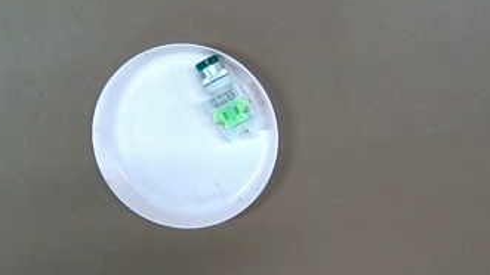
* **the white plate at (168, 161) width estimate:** 0.183 meters
